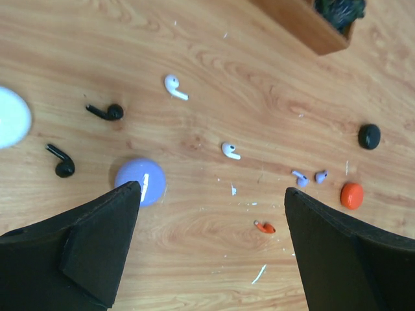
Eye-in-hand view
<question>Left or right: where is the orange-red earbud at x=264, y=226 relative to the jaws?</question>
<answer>It's right for the orange-red earbud at x=264, y=226.</answer>
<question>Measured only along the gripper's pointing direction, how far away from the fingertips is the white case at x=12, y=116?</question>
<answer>The white case at x=12, y=116: 6.3 centimetres.</answer>
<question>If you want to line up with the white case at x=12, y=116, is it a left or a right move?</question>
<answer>Should be left.</answer>
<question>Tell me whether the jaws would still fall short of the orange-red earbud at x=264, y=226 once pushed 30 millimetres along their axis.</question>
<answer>Yes</answer>
